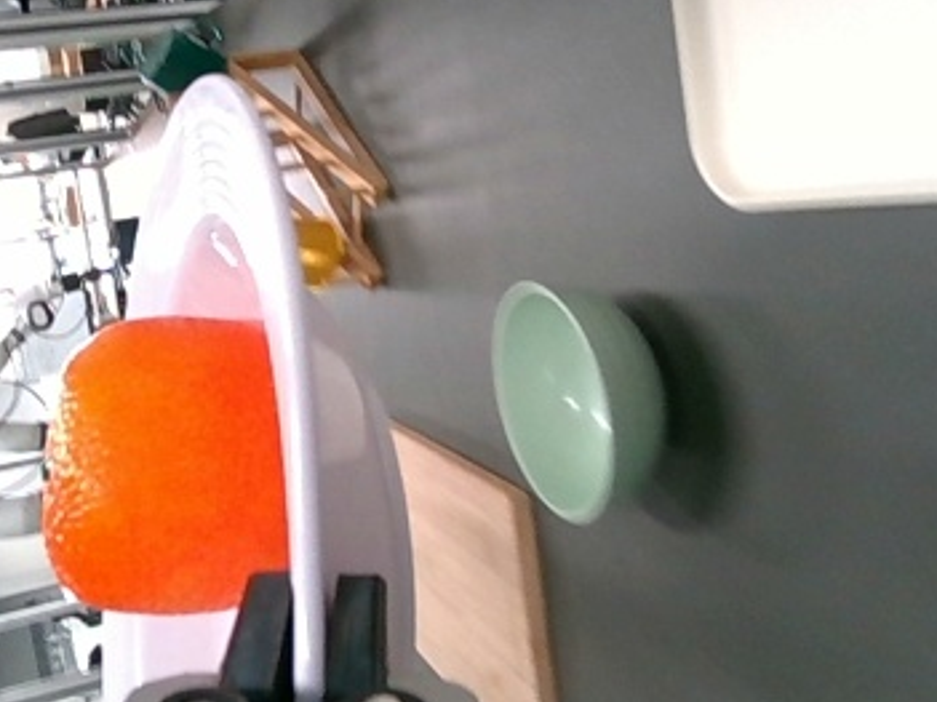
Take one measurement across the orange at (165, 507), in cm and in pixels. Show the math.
Real span ≈ 6.2 cm
Edges: (165, 318), (165, 612)
Span in pixels = 612 − 318 = 294 px
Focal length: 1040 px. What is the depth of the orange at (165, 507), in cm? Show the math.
Distance = focal length × real span ÷ span in pixels = 1040 × 6.2 ÷ 294 = 21.9 cm
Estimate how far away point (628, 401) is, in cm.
52.4
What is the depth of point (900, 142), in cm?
38.2
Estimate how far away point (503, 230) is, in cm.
72.0
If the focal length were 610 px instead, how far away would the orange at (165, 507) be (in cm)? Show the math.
Distance = focal length × real span ÷ span in pixels = 610 × 6.2 ÷ 294 = 12.9 cm
